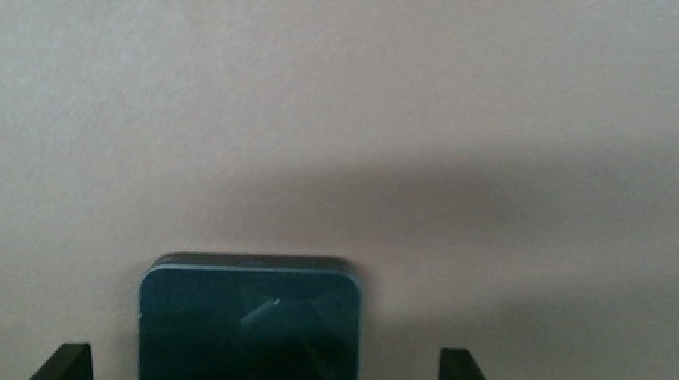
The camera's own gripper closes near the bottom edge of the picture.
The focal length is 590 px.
Does the phone lie closer than 63 millimetres to the tips of the claw?
Answer: Yep
